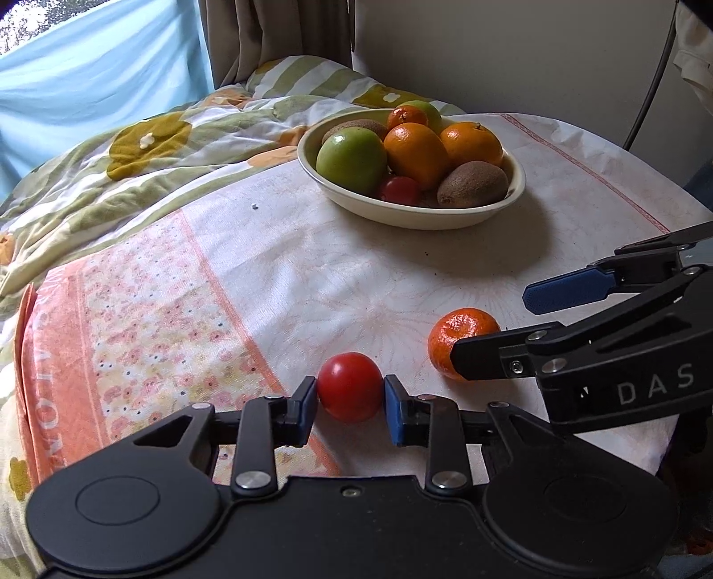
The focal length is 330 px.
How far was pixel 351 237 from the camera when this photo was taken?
243 millimetres

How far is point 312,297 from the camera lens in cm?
20.9

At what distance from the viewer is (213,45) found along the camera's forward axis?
2.846 feet

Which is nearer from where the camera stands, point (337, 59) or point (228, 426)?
point (228, 426)

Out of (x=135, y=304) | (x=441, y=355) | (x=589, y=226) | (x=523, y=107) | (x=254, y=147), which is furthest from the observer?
(x=523, y=107)

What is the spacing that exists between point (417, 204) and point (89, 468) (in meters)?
0.246

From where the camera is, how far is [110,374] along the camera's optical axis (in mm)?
171

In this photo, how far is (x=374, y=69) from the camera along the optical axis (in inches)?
45.49

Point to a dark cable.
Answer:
(645,103)

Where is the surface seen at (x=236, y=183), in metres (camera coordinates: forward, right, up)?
(0.296, -0.112, 0.123)

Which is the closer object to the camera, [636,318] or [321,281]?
[636,318]

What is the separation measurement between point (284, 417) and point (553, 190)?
1.159 feet

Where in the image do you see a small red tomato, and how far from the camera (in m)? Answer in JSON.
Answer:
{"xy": [350, 386], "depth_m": 0.139}

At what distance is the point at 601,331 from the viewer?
0.236 ft

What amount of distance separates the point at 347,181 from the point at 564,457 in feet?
0.720

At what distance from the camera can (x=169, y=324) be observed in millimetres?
196

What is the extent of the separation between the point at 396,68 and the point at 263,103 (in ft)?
2.024

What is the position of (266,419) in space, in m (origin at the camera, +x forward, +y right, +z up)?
(0.091, -0.025, -0.032)

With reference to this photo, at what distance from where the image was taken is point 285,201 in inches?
10.66
